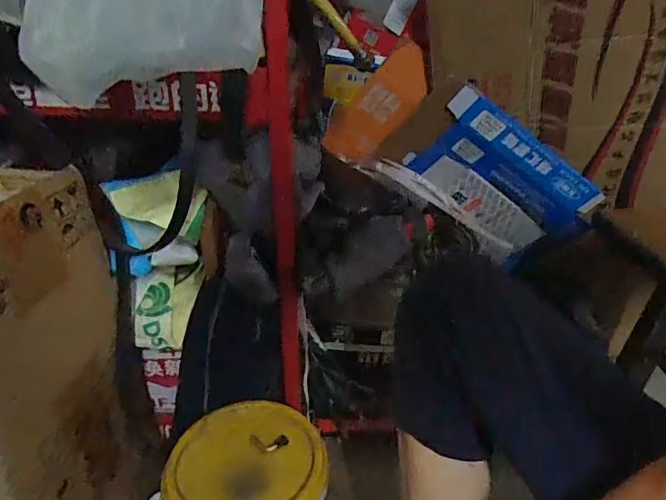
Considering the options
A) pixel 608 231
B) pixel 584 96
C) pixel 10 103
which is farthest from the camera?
pixel 608 231

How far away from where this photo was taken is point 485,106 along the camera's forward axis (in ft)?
2.053

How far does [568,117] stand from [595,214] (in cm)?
15.7

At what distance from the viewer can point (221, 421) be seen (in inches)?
23.20

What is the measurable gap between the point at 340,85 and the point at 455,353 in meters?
0.445

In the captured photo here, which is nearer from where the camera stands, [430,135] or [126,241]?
[126,241]

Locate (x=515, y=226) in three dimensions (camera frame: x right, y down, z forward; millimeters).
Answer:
(293, -38, 748)

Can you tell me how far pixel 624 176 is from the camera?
2.184ft

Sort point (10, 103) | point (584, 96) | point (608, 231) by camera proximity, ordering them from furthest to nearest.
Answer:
point (608, 231) > point (584, 96) > point (10, 103)

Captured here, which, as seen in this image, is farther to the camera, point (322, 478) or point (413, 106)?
point (413, 106)

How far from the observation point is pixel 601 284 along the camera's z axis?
72.6 cm

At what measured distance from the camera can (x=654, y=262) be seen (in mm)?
699

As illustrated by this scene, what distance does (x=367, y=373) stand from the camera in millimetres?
728

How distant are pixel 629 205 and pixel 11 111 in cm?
78.2

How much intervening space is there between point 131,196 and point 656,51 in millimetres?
642

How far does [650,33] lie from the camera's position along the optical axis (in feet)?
1.813

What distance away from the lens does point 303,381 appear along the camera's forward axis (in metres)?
0.660

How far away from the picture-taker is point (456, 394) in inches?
29.69

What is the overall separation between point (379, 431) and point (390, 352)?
146mm

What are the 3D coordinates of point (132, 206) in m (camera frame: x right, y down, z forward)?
(-0.218, -0.048, 0.545)

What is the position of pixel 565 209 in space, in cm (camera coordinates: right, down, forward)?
(35.7, -6.2, 71.0)

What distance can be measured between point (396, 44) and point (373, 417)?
0.552m

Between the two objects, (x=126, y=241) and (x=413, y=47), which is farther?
(x=413, y=47)
